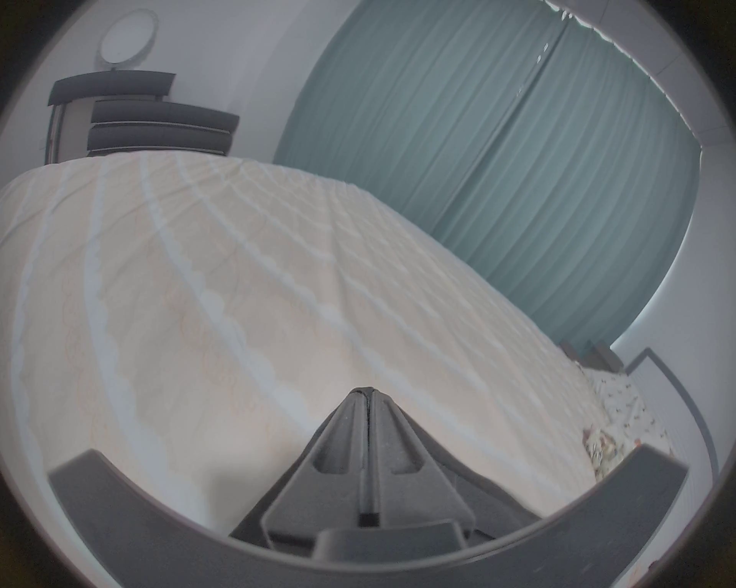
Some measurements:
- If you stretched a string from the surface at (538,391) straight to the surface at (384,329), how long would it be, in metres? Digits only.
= 0.359
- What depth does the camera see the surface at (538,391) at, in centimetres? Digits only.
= 28.5
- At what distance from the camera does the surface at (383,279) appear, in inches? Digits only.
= 11.5
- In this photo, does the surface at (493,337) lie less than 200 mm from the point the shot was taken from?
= No
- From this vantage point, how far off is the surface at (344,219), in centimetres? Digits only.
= 42.5
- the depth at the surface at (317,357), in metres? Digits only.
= 0.138
